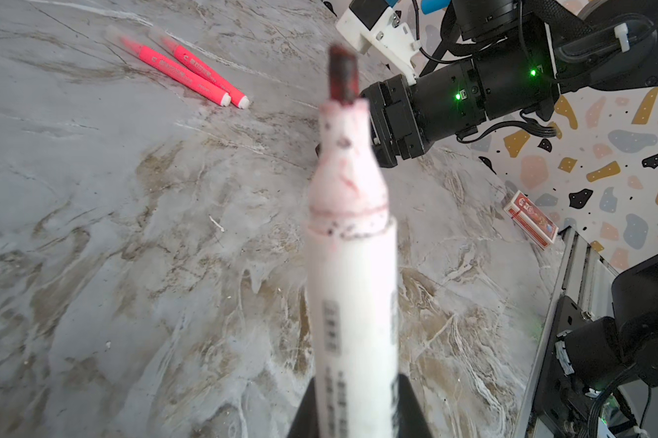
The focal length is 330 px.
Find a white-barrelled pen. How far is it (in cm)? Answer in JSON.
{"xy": [349, 227], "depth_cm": 5.0}
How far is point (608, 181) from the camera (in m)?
0.589
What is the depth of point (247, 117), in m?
0.387
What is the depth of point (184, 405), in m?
0.206
